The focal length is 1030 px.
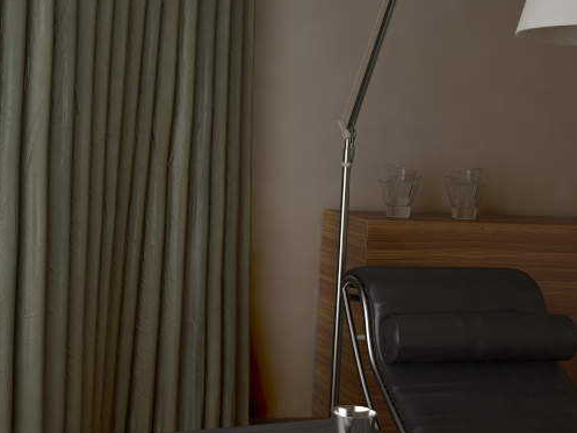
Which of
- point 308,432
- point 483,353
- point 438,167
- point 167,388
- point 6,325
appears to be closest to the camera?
point 308,432

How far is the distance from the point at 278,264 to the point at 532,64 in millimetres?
1333

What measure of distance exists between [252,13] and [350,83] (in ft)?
1.85

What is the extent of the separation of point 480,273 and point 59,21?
56.2 inches

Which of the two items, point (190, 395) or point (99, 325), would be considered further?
point (190, 395)

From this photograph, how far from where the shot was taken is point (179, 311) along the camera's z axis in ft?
10.7

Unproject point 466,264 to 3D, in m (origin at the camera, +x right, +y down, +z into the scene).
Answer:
(0.63, 0.17, 3.65)

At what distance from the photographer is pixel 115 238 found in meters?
2.99

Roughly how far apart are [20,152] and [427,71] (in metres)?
1.98

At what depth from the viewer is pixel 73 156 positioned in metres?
2.70

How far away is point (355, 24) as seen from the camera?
12.8 ft

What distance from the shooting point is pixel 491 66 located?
4111 mm

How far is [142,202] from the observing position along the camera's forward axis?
3083 mm

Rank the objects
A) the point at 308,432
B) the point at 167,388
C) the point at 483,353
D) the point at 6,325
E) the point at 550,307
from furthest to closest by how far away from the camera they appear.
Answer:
the point at 550,307 > the point at 167,388 > the point at 483,353 > the point at 6,325 > the point at 308,432

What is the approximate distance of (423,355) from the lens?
2773 mm

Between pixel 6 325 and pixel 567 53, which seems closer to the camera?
pixel 6 325

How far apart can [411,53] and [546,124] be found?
67cm

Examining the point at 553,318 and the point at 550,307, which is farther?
the point at 550,307

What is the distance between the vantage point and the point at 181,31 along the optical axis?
319cm

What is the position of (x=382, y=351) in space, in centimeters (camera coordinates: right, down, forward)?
(25, 36, 282)

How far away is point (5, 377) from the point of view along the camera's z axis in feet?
8.14

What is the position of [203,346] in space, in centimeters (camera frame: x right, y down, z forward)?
(-28, 42, 337)

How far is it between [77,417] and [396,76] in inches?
74.9
